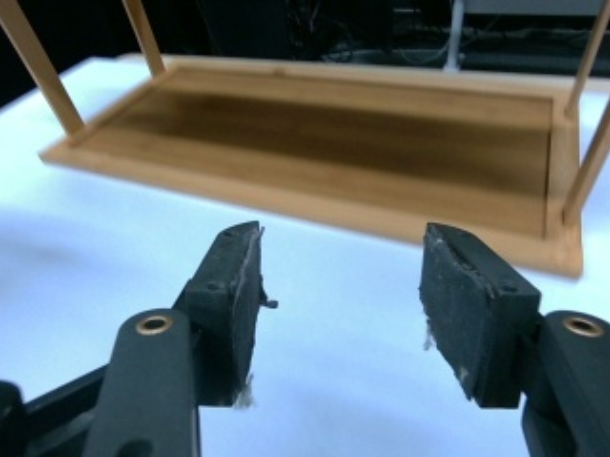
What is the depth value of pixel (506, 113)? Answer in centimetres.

36.5

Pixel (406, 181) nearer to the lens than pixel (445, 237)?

no

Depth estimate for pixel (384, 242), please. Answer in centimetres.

28.0

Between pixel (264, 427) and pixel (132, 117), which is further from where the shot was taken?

pixel (132, 117)

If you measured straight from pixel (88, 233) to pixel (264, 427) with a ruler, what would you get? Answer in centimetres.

21.4

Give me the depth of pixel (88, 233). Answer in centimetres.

32.5

